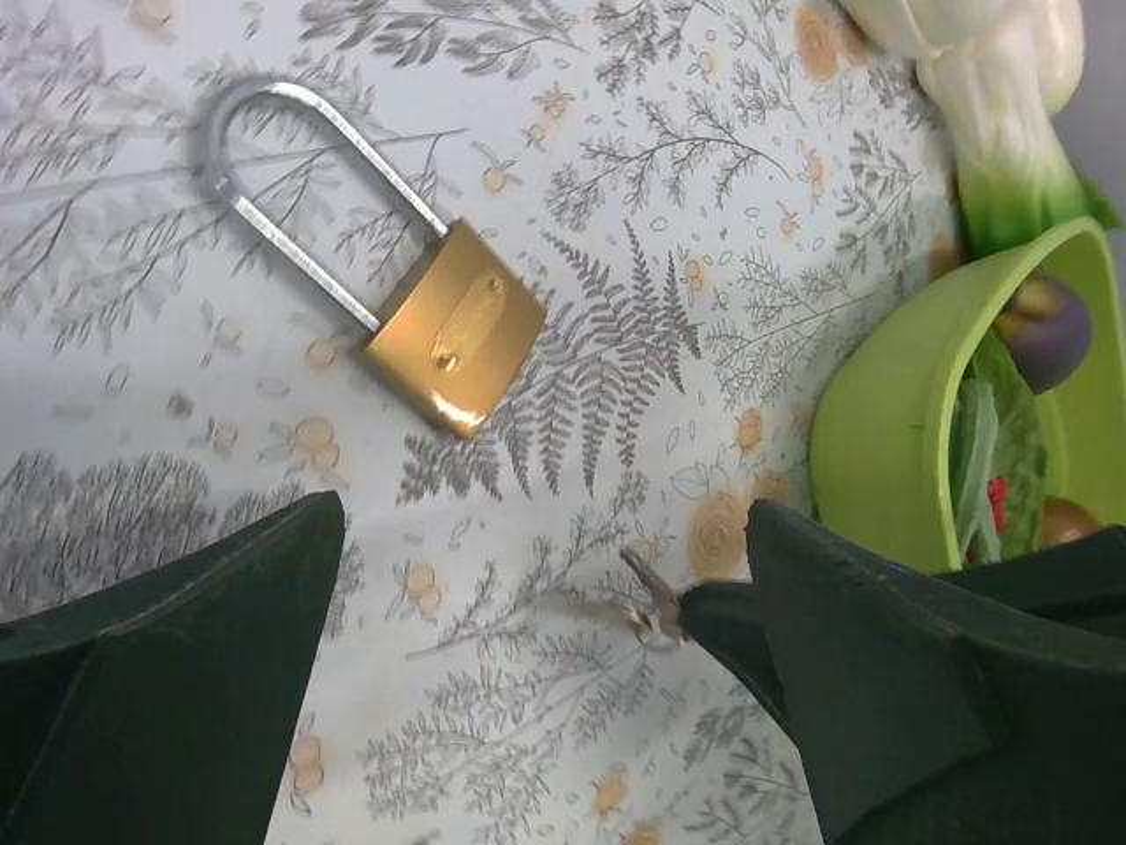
If you stood in front of the camera looking at it, would the green tray @ (885, 412) be on your right?
no
For someone standing in front of the camera and facing it, is the green tray @ (885, 412) to their left or right?
left
